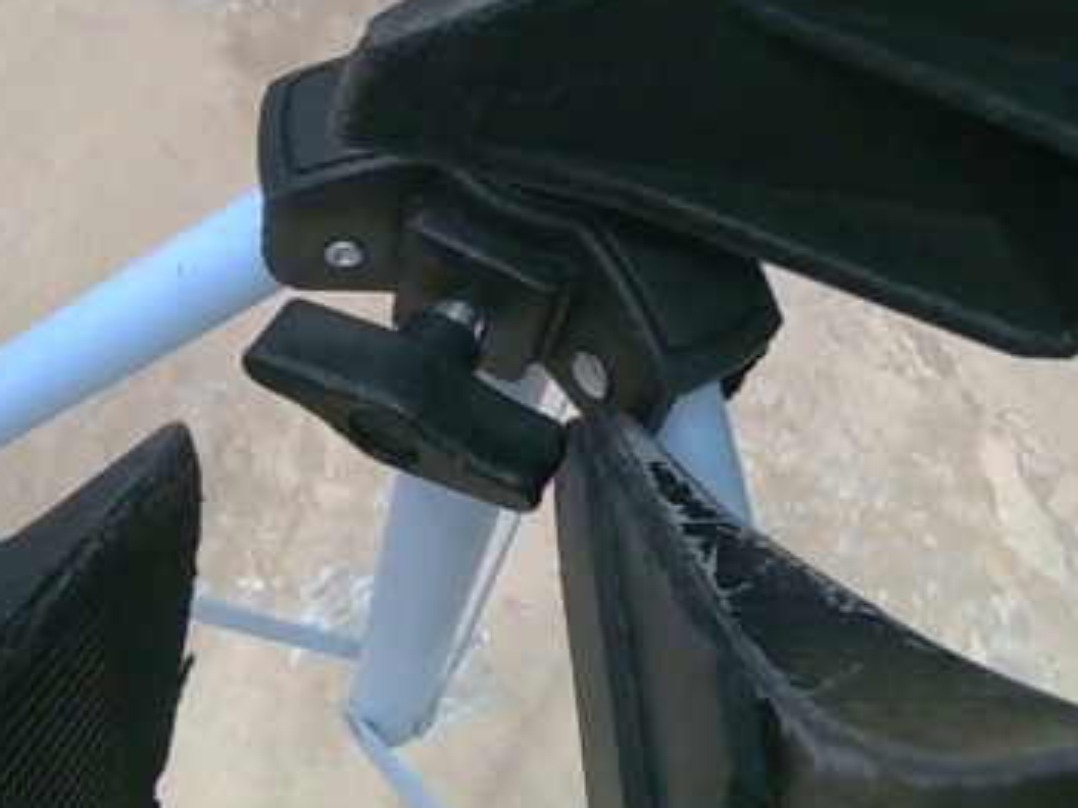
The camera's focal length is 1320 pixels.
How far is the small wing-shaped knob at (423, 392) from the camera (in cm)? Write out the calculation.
Physical size ≈ 3.3 cm
Opposite edges: (288, 303), (549, 474)
Size in pixels = √((549 - 288)² + (474 - 303)²) = 312 px
Depth = focal length · physical size / size in pixels = 1320 · 3.3 / 312 = 14.0 cm
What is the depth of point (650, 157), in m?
0.126
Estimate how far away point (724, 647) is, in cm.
8.2
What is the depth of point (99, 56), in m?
0.481
